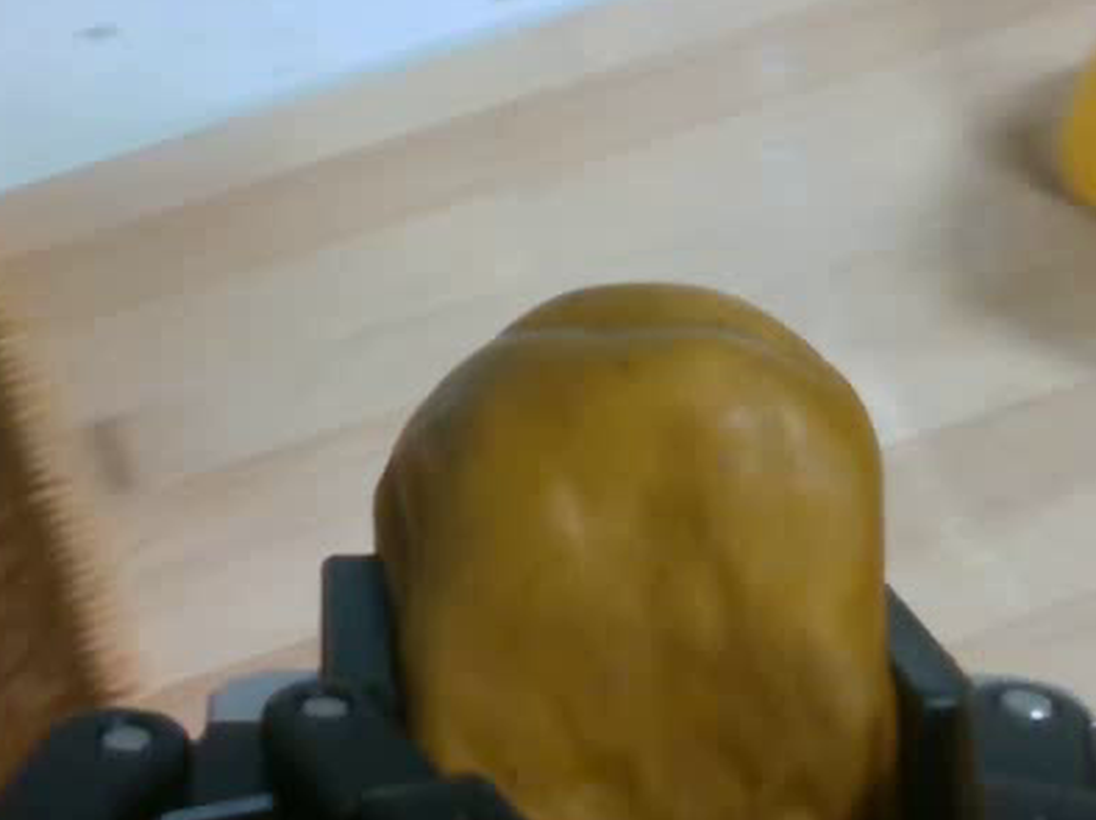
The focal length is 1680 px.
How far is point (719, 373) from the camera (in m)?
0.151
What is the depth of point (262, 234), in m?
0.439
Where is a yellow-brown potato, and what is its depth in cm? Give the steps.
Pixel: (638, 593)
Edge pixels: (396, 608), (882, 584)
Span in pixels = sqrt((882 - 396)^2 + (608 - 584)^2) = 487 px
Actual span ≈ 4.3 cm
Distance = focal length * actual span / span in pixels = 1680 * 4.3 / 487 = 14.8 cm
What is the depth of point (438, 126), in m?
0.448
